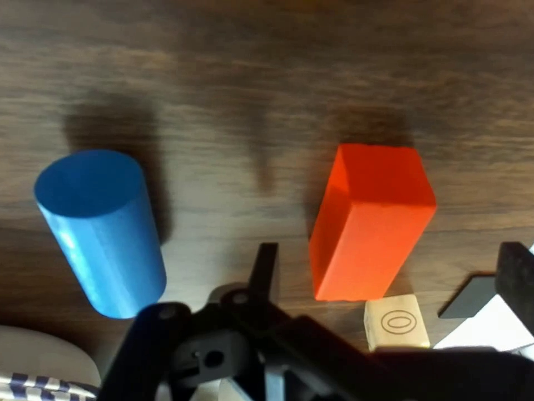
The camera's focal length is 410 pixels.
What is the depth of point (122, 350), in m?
0.094
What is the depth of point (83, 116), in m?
0.123
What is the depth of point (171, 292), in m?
0.202
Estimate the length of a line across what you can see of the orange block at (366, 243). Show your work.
Physical size ≈ 6.3 cm
Endpoints: (349, 301), (396, 147)
Size in pixels = √((396 - 349)² + (301 - 147)²) = 161 px
